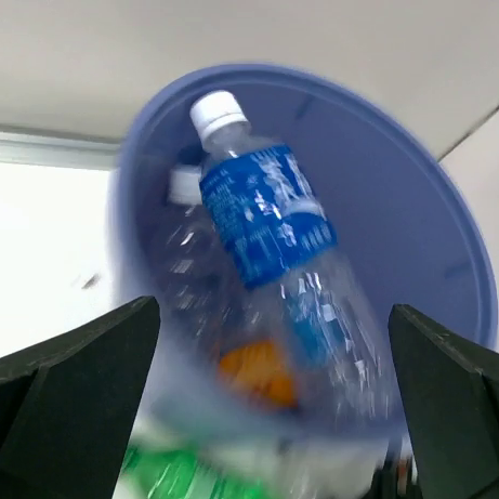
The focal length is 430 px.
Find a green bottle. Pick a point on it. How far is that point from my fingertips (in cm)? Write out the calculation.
Where the fingertips would meet: pixel (271, 311), depth ≈ 14.9 cm
Green bottle: pixel (182, 487), depth ≈ 34.5 cm
Ahead = object depth - fingertip depth = 34.5 - 14.9 = 19.6 cm
Right of the fingertips ≈ -8.1 cm
Down from the fingertips ≈ 16.6 cm
Distance = √(ahead² + right² + down²) = √(19.6² + (-8.1)² + 16.6²) = 26.9 cm
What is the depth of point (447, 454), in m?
0.09
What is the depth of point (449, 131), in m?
0.67
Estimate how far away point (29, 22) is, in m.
0.37
